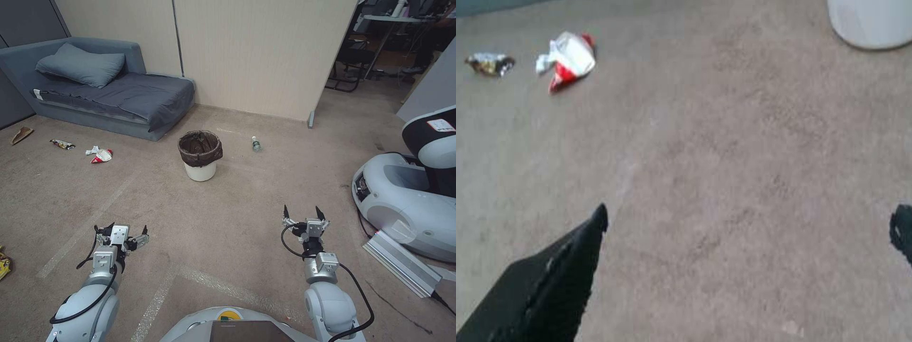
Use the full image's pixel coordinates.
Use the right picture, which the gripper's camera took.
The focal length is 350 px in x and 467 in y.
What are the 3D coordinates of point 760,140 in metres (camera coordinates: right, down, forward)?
(0.135, -0.039, 0.611)

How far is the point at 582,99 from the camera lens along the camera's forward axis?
93.7 centimetres

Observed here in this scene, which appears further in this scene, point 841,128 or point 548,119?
point 548,119

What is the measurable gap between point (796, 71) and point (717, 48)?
0.21 meters

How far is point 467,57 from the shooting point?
57.60 inches

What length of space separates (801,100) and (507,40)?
1.19 metres

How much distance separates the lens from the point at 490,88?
1.21 meters

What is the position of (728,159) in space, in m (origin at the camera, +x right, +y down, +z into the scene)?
(0.080, -0.014, 0.617)

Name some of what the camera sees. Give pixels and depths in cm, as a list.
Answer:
- red-and-white crushed cup (569, 60): 101.9 cm
- snack wrapper (490, 63): 127.7 cm

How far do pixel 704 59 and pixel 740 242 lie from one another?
40.4 centimetres

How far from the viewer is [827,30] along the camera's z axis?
0.70 metres

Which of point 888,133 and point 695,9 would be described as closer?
point 888,133

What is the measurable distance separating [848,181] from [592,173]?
0.51 metres

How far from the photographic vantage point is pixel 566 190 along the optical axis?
764 millimetres

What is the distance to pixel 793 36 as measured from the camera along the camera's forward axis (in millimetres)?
733

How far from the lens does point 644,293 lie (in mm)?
538

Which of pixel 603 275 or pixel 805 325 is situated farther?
pixel 603 275

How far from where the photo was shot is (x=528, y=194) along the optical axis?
31.94 inches
